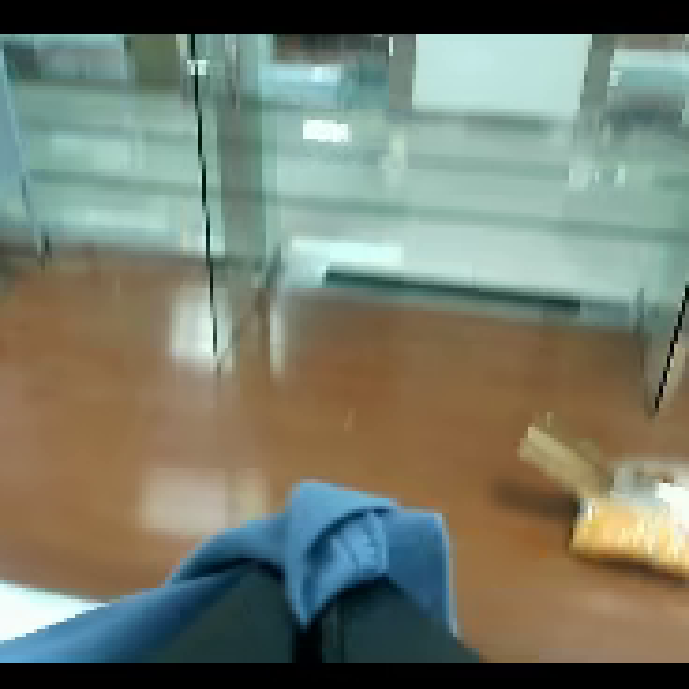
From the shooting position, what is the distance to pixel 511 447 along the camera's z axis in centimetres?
88.2

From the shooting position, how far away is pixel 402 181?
3.492 feet

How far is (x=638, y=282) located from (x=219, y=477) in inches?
22.09

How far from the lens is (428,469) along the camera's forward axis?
2.789 feet

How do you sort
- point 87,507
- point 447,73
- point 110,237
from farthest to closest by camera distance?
1. point 110,237
2. point 447,73
3. point 87,507

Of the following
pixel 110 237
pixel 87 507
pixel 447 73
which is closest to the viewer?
pixel 87 507

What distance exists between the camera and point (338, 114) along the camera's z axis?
3.387 ft

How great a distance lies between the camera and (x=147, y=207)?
1157mm

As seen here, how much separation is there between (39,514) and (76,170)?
1.788ft

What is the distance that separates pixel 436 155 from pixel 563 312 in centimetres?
25.5

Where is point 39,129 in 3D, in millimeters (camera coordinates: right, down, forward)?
(-401, -283, 1131)

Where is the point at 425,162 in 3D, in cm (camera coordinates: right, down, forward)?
(9.5, -21.6, 104.5)

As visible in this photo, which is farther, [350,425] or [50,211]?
[50,211]

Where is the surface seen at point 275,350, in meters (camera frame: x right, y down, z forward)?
(-0.083, 0.007, 1.031)

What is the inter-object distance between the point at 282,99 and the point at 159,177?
203 millimetres

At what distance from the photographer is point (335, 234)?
1122 millimetres

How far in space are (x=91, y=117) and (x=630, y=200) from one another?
2.182 feet

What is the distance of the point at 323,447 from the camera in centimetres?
87.7

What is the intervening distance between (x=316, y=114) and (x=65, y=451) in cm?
49.0

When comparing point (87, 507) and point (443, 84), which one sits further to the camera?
point (443, 84)

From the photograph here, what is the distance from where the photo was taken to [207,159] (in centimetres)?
99.0

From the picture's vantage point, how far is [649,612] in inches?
27.65

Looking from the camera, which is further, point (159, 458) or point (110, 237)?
point (110, 237)
